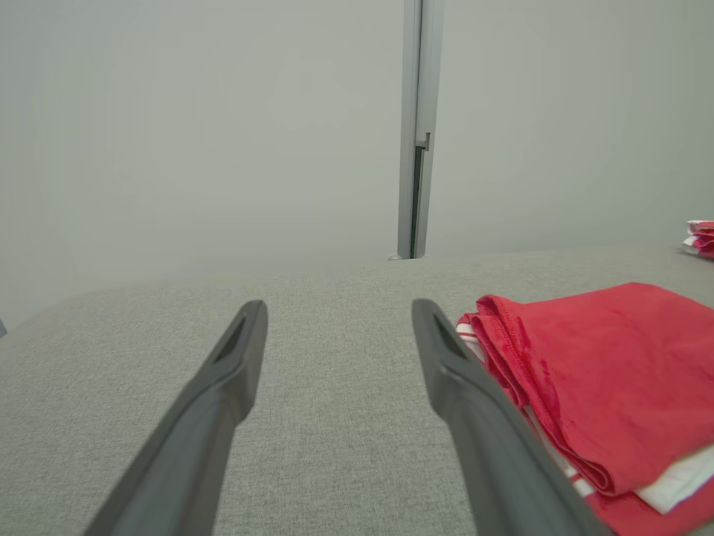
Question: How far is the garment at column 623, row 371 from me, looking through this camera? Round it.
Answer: 24 centimetres.

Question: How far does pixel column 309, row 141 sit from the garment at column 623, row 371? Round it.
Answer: 64 centimetres.

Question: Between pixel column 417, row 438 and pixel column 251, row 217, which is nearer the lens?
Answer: Pixel column 417, row 438.

